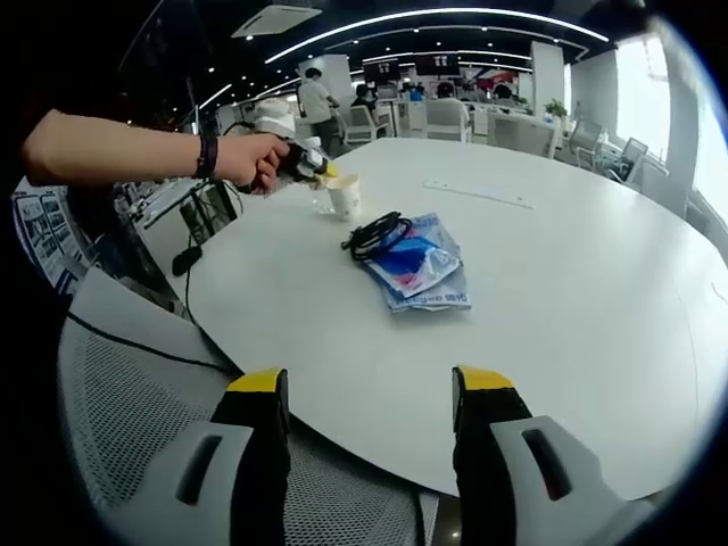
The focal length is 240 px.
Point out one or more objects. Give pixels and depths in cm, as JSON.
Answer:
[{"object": "blue packet", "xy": [419, 269], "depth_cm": 30.7}]

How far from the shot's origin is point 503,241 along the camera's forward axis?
383 mm

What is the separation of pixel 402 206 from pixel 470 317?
12.55 inches

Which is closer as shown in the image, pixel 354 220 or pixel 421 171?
pixel 354 220

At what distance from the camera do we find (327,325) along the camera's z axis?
306mm

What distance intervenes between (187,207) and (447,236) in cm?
193.8

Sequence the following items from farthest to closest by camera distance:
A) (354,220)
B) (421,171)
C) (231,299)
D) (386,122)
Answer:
(386,122)
(421,171)
(354,220)
(231,299)

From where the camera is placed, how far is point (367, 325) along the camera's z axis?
0.298 metres

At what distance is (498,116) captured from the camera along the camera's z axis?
1.053 meters

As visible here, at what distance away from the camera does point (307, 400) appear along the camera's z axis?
0.744ft

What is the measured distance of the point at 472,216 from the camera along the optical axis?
1.500 ft

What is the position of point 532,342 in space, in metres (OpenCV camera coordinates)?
(0.200, 0.092, 0.233)

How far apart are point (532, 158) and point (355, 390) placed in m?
1.050

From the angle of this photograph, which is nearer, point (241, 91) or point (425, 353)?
point (425, 353)

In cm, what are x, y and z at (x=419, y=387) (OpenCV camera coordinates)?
(5.3, 12.5, 22.5)

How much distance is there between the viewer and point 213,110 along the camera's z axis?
4013 mm

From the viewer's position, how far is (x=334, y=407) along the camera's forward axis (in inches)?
8.61

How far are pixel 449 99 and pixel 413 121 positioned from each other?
257.7 cm
